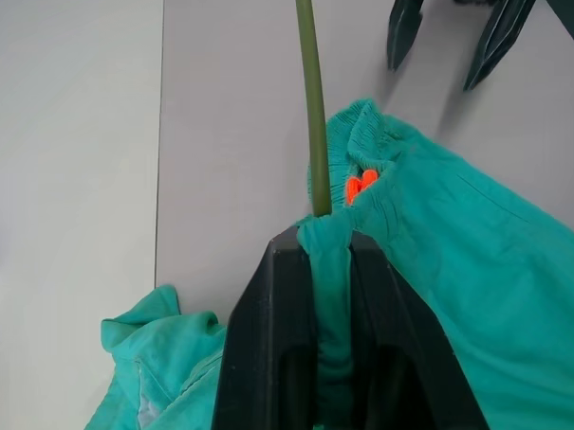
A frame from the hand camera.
The depth of pixel [166, 292] is 284 mm.
The depth of pixel [538, 220] is 236 mm.
The depth of pixel [349, 295] is 71 mm.
The depth of pixel [388, 276] is 68 mm.
The depth of pixel [308, 284] is 65 mm.
The depth of pixel [163, 411] is 166 mm.
In this image, the depth of pixel [537, 332] is roughly 214 mm.
